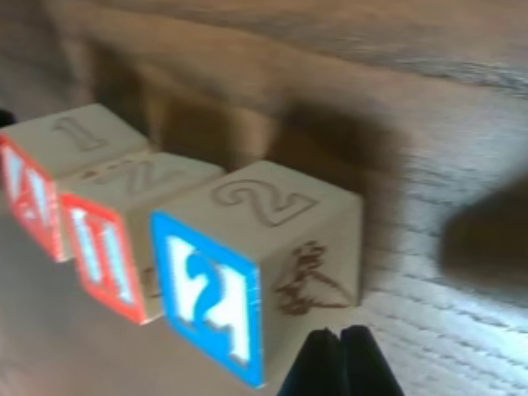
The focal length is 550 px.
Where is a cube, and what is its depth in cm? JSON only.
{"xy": [256, 236], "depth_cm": 9.6}
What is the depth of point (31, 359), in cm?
33.3
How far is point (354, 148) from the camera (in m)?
0.108
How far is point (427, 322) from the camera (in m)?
0.111
